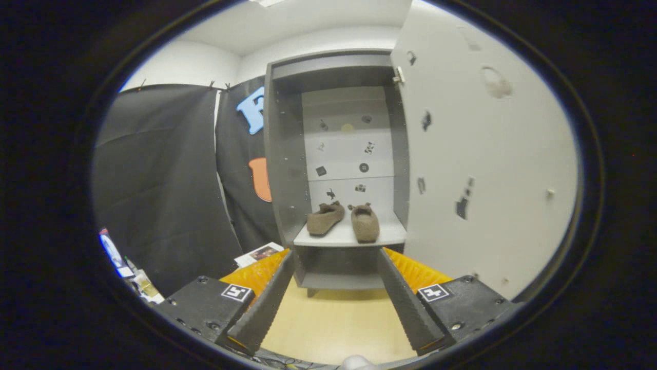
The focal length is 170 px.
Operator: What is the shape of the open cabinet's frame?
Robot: The frame of the open cabinet is a tall, upright rectangle.
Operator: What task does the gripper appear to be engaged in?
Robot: The gripper appears to be either placing a pair of shoes in an open cabinet or preparing to retrieve them.
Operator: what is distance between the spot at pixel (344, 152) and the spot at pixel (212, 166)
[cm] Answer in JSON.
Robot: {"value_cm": 90.1}
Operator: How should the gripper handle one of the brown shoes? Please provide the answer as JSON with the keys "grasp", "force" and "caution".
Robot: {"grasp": "close the jaws on the sides of one shoe", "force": "gentle", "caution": "avoid crushing the soft upper or knocking the other shoe"}
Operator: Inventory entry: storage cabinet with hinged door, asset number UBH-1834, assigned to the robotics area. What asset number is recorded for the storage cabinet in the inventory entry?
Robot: The recorded asset number is UBH-1834.
